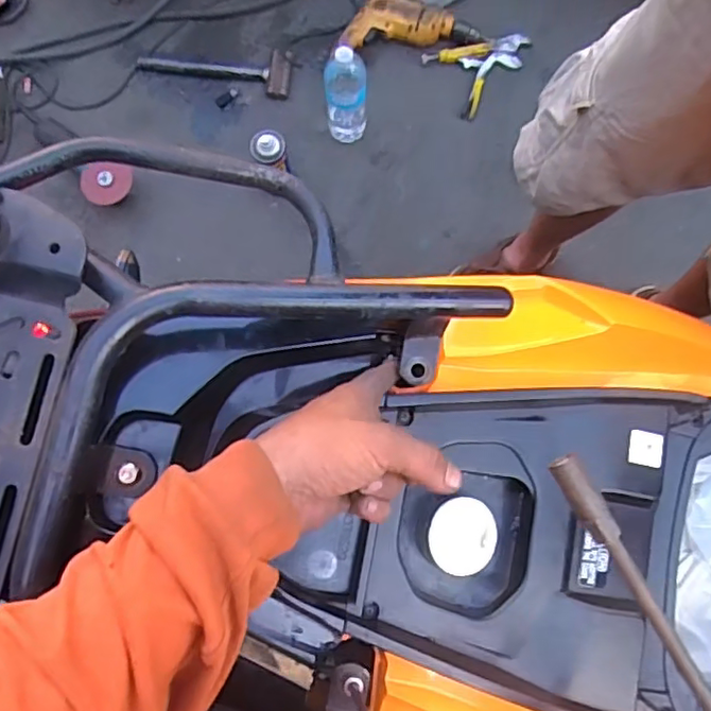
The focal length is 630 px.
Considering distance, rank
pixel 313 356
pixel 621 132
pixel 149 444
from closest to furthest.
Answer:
pixel 149 444 → pixel 313 356 → pixel 621 132

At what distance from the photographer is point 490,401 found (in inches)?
18.03

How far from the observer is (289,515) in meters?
0.32

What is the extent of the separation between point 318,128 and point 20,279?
104.9cm

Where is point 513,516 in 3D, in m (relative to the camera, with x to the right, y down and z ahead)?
(0.120, 0.123, 0.478)

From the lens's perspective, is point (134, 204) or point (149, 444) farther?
point (134, 204)

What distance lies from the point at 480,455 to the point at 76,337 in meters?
0.29

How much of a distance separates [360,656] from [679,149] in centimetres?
56.2

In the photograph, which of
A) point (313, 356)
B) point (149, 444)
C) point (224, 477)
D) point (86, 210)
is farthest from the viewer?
point (86, 210)

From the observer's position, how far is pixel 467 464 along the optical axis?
0.46 metres

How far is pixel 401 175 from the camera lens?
4.215 ft

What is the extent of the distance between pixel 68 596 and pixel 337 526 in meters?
0.19

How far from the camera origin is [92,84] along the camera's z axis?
127.5 centimetres

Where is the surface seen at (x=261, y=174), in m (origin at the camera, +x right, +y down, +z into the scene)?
(-0.057, -0.109, 0.376)

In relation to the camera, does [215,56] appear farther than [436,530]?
Yes

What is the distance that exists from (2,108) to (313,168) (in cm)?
61.7

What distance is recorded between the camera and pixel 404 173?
128.5cm

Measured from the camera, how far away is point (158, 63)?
1280 millimetres

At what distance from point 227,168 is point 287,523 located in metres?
0.21

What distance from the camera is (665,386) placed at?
1.614 ft

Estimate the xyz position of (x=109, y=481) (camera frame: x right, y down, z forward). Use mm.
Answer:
(-141, 72, 359)

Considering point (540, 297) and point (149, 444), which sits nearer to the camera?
point (149, 444)

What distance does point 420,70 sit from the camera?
126.4cm
